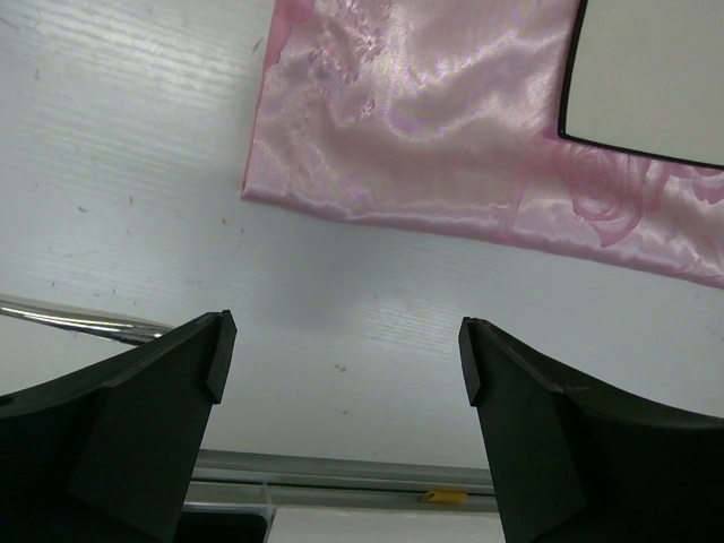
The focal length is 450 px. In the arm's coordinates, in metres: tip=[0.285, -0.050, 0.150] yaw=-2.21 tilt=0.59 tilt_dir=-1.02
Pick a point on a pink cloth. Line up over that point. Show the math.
Pink cloth: pixel (408, 112)
Spot straight below the gripper: (300, 229)
Gap right in the picture ~ 0.065 m
Gap up in the picture ~ 0.068 m
Picture right, in the arm's axes = (cos(yaw), sin(yaw)) = (cos(-2.21), sin(-2.21)) = (-0.597, -0.803)
Picture up, in the arm's axes = (-sin(yaw), cos(yaw)) = (0.803, -0.597)
Move = gap right * picture right + gap up * picture up = 0.065 * (-0.597, -0.803) + 0.068 * (0.803, -0.597) = (0.016, -0.093) m
New position = tip + move = (0.285, -0.050) + (0.016, -0.093) = (0.301, -0.143) m
Distance to move = sqrt(0.016**2 + (-0.093)**2) = 0.094 m
Lined up already (within 0.02 m)? 0.094 >= 0.02, so no
